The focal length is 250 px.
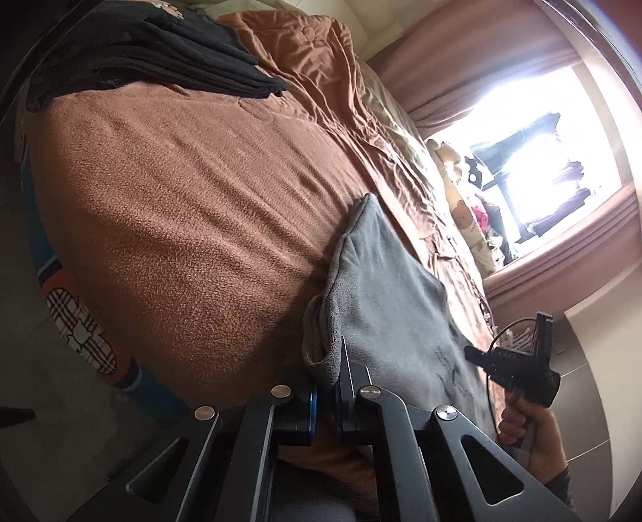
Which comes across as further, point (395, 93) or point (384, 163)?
point (395, 93)

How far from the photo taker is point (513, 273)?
4.806 feet

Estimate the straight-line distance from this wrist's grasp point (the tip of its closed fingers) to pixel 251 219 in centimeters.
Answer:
9.1

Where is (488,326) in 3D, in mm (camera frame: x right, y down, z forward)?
(720, 206, 878)

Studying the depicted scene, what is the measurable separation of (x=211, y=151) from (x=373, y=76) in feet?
4.362

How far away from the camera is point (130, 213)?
0.294ft

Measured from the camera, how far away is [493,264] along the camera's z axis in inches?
64.17

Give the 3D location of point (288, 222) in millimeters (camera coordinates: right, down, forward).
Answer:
(-26, -43, 186)

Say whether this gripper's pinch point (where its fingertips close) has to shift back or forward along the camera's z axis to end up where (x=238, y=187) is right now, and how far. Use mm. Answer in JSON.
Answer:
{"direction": "forward", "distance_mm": 25}

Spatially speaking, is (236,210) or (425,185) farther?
(425,185)

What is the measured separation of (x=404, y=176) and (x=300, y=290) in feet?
2.191

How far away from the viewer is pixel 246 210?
0.513ft

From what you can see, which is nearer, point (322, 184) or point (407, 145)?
point (322, 184)

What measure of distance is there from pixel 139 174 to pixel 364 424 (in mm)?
157

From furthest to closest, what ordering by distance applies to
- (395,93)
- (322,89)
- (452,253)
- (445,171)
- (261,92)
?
(445,171)
(395,93)
(452,253)
(322,89)
(261,92)

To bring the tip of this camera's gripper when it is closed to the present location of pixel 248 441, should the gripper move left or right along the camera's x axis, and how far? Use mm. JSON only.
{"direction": "left", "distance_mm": 19}

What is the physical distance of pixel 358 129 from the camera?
0.604m

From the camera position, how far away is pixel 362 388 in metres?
0.078

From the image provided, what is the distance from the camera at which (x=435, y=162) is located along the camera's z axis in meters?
1.461

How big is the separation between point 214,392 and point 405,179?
75.8 centimetres

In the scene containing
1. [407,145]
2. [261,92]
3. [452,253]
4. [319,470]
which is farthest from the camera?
[407,145]

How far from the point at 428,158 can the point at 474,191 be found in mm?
817

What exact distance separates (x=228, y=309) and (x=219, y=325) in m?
0.010

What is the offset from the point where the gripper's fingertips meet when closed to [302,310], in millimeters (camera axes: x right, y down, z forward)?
(-12, -14, 26)

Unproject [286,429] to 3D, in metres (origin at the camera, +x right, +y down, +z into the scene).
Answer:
(-0.011, 0.045, 0.064)

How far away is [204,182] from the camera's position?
136mm

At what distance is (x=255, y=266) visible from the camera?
13.9 centimetres
